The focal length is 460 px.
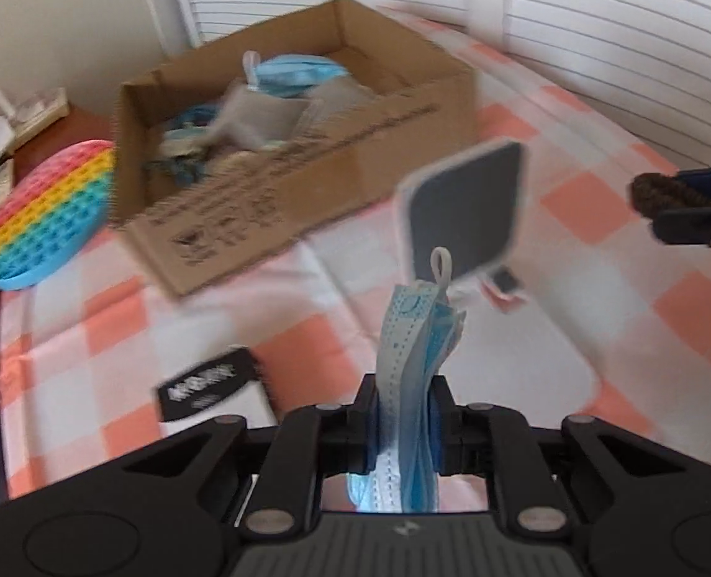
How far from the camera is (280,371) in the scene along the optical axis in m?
0.265

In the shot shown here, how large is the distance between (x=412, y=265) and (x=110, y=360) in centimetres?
22.3

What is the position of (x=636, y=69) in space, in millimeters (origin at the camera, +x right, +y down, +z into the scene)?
(286, -229, 376)

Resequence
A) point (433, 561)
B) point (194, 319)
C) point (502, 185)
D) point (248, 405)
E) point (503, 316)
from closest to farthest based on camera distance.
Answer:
point (433, 561), point (502, 185), point (248, 405), point (503, 316), point (194, 319)

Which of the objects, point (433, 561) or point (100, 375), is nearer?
point (433, 561)

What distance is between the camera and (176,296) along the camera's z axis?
30.1 centimetres

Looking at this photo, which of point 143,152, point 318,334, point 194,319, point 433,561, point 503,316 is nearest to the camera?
point 433,561

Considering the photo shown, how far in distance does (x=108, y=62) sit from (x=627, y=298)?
3.477 ft

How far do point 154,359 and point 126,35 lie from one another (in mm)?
901

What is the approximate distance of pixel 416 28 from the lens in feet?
1.652

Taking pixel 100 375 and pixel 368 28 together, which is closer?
pixel 100 375

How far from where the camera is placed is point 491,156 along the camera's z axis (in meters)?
0.178

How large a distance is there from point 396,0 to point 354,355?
52.6cm

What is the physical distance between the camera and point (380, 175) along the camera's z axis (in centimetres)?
30.8

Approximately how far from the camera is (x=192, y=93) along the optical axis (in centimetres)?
43.5

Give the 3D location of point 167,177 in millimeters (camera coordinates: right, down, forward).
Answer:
(-163, -93, 368)

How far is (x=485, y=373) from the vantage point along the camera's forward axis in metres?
0.237

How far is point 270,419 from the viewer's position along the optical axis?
227 mm

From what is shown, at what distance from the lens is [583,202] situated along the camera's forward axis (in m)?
0.296

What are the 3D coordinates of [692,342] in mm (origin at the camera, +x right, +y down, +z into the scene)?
(197, 34, 219)

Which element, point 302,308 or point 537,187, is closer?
point 302,308

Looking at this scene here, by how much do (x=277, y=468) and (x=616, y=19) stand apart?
490 millimetres

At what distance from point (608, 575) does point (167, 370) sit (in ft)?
0.919
